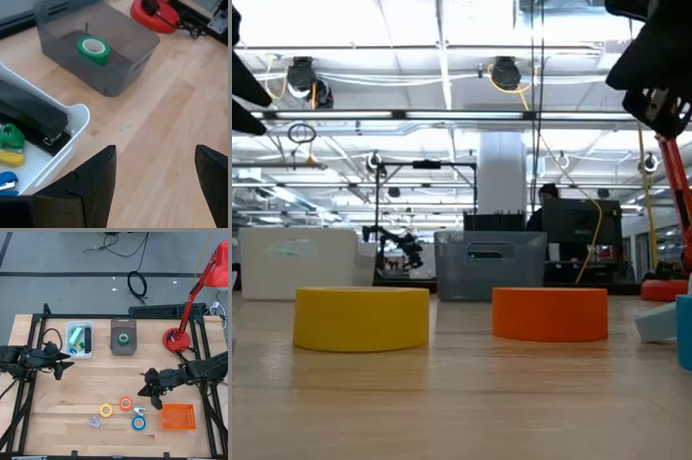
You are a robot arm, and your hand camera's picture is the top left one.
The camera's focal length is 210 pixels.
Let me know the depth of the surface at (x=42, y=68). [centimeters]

From where the picture was taken, the surface at (x=42, y=68) is about 37.9 centimeters away.

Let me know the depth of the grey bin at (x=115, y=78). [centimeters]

From where the picture was taken, the grey bin at (x=115, y=78) is about 33.5 centimeters away.

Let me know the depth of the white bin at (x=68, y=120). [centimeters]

From where the picture was taken, the white bin at (x=68, y=120) is about 26.3 centimeters away.

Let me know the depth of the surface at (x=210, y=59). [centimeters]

From where the picture was taken, the surface at (x=210, y=59) is about 53.3 centimeters away.

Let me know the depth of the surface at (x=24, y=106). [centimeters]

From where the picture was taken, the surface at (x=24, y=106) is about 25.3 centimeters away.

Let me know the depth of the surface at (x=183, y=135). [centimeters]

From where the picture was taken, the surface at (x=183, y=135) is about 35.5 centimeters away.

